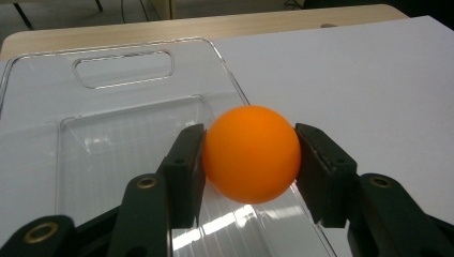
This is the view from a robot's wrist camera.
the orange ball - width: 3.4 cm
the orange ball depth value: 7.1 cm
